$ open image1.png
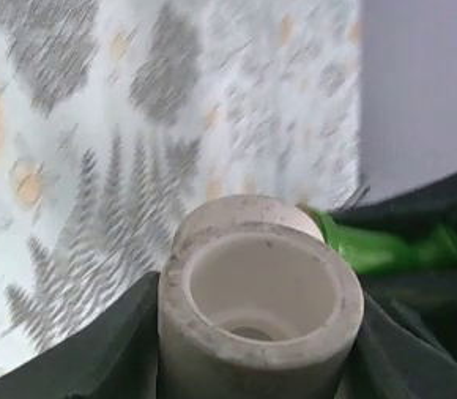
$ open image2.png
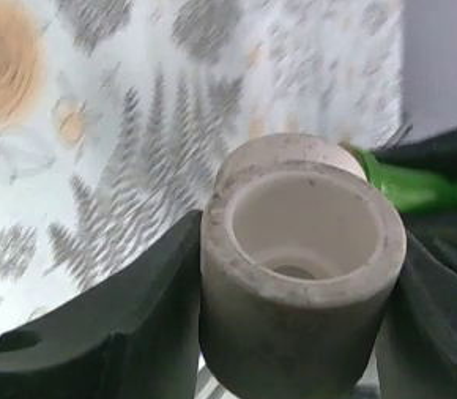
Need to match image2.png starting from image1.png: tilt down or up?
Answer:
Down.
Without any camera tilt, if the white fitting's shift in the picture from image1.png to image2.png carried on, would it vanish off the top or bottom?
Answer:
Top.
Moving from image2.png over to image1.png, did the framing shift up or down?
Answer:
Up.
